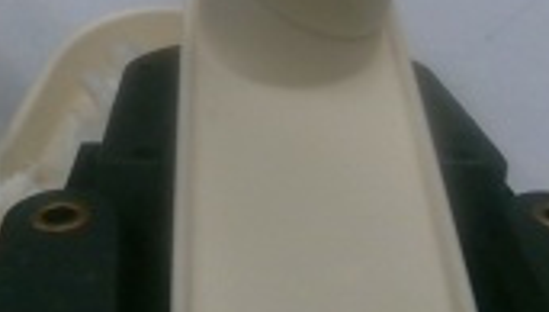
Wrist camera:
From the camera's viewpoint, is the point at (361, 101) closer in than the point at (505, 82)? yes
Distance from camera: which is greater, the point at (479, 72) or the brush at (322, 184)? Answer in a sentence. The point at (479, 72) is farther.
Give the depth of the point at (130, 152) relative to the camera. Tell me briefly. Roughly 8.6 centimeters.
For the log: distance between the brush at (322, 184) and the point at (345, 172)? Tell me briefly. Looks like 0.3 centimeters.
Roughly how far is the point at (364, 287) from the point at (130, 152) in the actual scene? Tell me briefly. Looks like 3.3 centimeters.
